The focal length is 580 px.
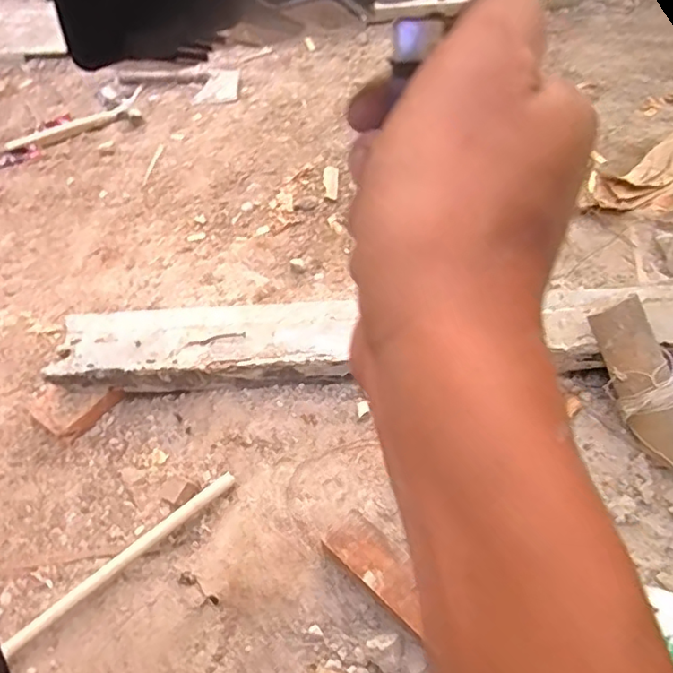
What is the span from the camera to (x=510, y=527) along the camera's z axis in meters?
0.118

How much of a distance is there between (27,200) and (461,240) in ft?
4.072

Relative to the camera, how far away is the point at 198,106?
1.346 m

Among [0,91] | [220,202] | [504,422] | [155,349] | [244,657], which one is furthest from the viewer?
[0,91]

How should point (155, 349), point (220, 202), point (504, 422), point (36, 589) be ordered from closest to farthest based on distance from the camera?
point (504, 422) → point (36, 589) → point (155, 349) → point (220, 202)

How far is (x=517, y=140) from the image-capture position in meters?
0.133

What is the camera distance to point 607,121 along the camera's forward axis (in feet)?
3.600

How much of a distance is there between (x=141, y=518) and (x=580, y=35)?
137.8 cm

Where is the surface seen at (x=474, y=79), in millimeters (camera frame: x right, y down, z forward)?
(32, -59, 133)

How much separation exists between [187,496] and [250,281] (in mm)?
368

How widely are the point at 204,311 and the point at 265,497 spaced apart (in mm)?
278

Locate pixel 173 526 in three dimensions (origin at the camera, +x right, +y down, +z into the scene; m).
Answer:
(-0.185, 0.216, 0.660)

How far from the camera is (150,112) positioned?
1.362 metres

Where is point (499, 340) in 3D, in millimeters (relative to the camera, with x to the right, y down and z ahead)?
(36, 1, 128)

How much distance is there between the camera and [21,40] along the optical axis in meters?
1.643

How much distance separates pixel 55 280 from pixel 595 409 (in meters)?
0.874

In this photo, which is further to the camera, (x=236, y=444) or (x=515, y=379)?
(x=236, y=444)

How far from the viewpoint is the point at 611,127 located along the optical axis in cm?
107.0

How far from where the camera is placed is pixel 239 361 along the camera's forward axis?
73.9 centimetres

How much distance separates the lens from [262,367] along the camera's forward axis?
73.8 centimetres

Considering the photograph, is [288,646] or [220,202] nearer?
[288,646]

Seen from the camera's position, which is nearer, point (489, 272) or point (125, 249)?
point (489, 272)

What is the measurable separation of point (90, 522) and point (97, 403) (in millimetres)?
158
